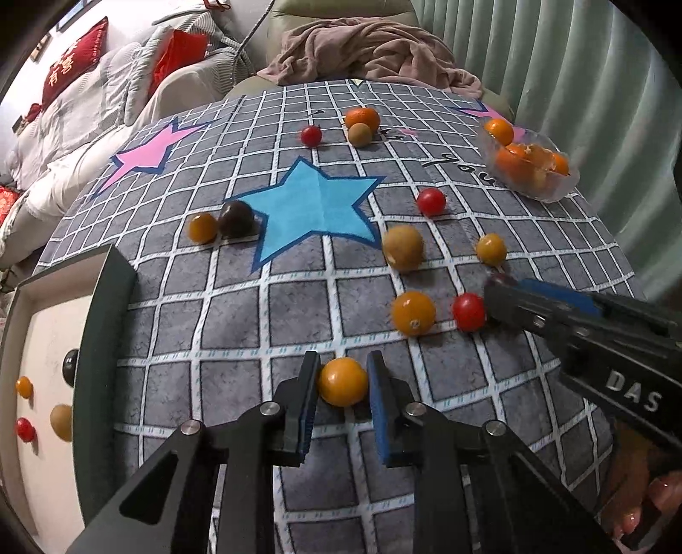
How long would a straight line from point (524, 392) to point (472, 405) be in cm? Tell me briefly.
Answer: approx 4 centimeters
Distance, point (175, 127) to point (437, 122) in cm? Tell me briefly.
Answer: About 43 centimeters apart.
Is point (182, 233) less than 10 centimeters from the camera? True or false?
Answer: false
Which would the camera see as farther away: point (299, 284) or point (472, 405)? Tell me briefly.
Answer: Point (299, 284).
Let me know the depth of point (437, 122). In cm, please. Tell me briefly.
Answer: About 30 centimeters from the camera.
